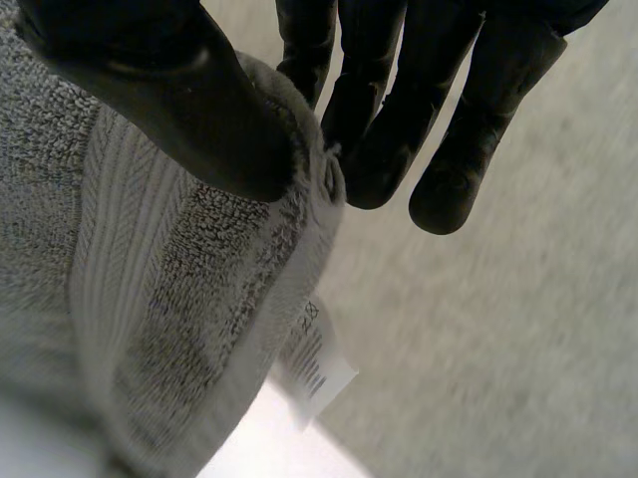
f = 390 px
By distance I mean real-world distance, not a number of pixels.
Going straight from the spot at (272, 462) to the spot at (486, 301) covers 410 mm.
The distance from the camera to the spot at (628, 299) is 608 mm.
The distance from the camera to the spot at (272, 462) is 536 mm.
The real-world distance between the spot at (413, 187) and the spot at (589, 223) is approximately 280 mm.
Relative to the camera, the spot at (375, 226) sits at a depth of 667 mm.
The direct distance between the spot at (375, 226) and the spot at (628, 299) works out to 409 mm.
